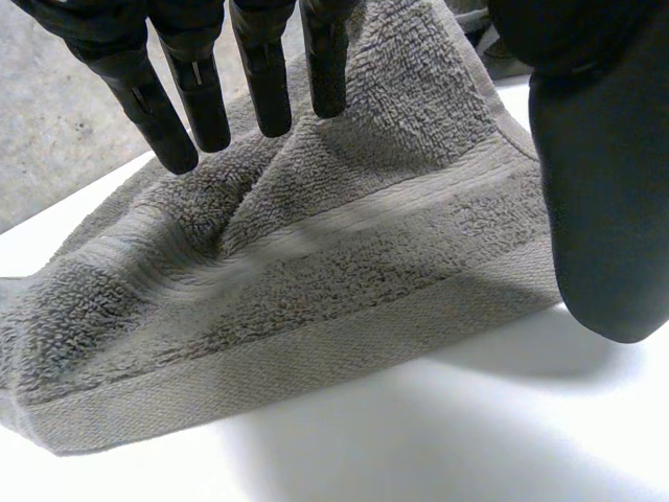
please estimate depth for the spot at pixel (21, 211)
Measure in inches. Reply in plain English.
The spot at pixel (21, 211) is at a depth of 22.6 in.
please estimate depth for the spot at pixel (77, 104)
Measure in inches. Reply in plain English.
The spot at pixel (77, 104) is at a depth of 24.0 in.
please estimate depth for the spot at pixel (48, 77)
Measure in inches. Reply in plain English.
The spot at pixel (48, 77) is at a depth of 22.8 in.
please estimate depth for the spot at pixel (43, 47)
Measure in inches. Reply in plain English.
The spot at pixel (43, 47) is at a depth of 22.5 in.
please estimate depth for the spot at pixel (19, 89)
Measure in inches. Reply in plain English.
The spot at pixel (19, 89) is at a depth of 22.0 in.
please estimate depth for the spot at pixel (74, 166)
Measure in inches. Reply in plain English.
The spot at pixel (74, 166) is at a depth of 24.2 in.
the depth at the spot at pixel (61, 83)? Measure in inches. Reply in plain English.
Along the camera's viewing axis, the spot at pixel (61, 83) is 23.3 in out.
